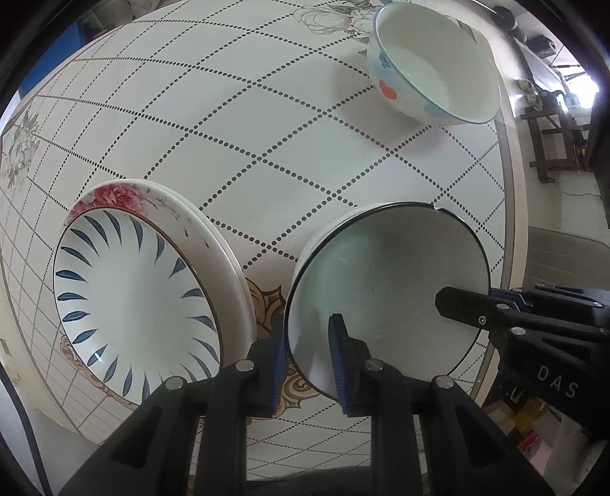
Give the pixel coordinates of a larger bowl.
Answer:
(434,65)

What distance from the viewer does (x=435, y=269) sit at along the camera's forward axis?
5.12 inches

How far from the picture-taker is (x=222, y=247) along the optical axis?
12.9cm

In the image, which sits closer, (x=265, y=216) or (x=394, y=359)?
(x=394, y=359)

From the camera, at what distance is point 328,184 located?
0.17 meters

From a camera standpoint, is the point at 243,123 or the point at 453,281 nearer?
the point at 453,281

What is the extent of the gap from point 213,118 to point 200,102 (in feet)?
0.07

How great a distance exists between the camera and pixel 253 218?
0.17m

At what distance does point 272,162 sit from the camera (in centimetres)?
16.1

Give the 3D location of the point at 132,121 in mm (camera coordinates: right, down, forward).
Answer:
(-153, -121, 136)

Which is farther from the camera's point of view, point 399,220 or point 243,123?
point 243,123

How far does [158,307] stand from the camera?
0.501ft

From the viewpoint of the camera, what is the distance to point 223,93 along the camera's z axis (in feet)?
0.47

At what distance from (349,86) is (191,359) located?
0.26 m

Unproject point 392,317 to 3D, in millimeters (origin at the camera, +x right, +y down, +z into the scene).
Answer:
(57, 38, 146)

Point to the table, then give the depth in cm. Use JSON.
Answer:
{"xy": [305, 152], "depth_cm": 16.1}

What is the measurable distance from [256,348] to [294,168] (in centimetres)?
12.7

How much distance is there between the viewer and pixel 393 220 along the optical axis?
0.408ft

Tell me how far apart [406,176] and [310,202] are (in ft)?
0.28
